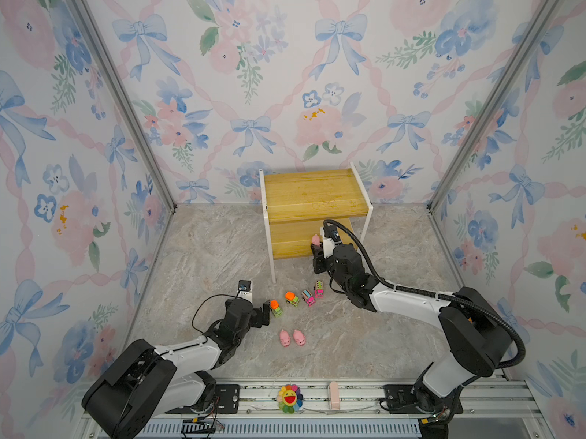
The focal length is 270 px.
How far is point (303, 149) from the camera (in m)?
1.049
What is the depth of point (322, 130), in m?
0.992
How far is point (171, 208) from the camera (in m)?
1.244
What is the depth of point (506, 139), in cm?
85.2
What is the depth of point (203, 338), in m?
0.629
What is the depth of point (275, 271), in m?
1.017
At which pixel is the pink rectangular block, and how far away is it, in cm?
(334, 386), 75.0 cm
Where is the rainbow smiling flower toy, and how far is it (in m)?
(290, 397), 0.752 m
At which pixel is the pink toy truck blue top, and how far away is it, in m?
(307, 296), 0.922 m
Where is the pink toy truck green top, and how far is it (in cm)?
(319, 293), 93.8 cm
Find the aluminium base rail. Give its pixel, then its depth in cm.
(393, 405), 74.1 cm
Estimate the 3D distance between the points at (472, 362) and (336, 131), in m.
0.806
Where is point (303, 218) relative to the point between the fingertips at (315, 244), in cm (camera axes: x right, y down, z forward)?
-4.9, -7.5, -14.4
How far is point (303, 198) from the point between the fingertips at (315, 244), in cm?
17.2
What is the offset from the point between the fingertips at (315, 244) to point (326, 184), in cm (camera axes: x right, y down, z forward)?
2.8, -18.2, -6.0
